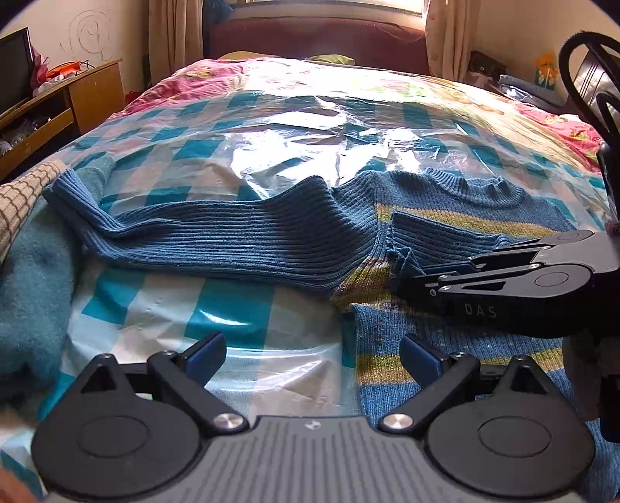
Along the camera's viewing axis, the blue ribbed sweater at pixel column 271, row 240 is two hundred thirty-four millimetres out.
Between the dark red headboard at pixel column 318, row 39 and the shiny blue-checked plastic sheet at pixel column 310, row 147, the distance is one thousand eight hundred eighty-six millimetres.
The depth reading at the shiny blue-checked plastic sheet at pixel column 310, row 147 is three hundred sixty-three millimetres.
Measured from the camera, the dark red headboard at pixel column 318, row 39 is one thousand five hundred sixty-two millimetres away.
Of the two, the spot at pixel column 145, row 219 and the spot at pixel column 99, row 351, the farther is the spot at pixel column 145, row 219.
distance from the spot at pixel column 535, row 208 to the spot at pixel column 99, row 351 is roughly four hundred eighty-seven millimetres
